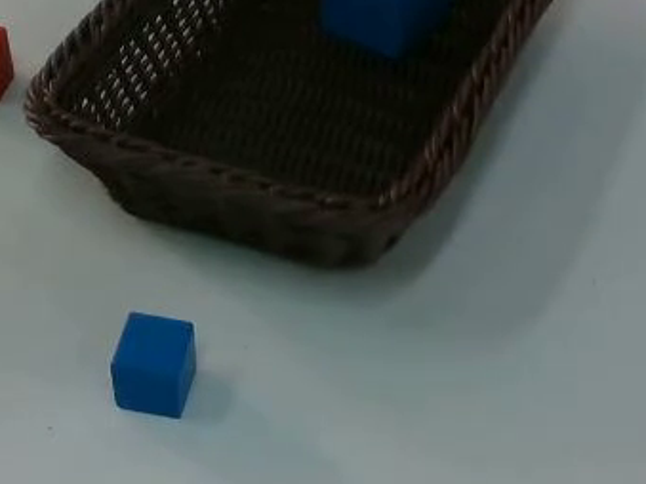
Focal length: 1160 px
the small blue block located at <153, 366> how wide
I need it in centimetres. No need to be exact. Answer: 3 centimetres
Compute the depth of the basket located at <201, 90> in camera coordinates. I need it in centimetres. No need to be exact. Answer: 60 centimetres
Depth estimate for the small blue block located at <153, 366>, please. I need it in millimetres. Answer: 463 millimetres
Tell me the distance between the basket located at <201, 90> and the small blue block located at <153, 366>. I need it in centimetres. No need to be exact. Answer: 20 centimetres
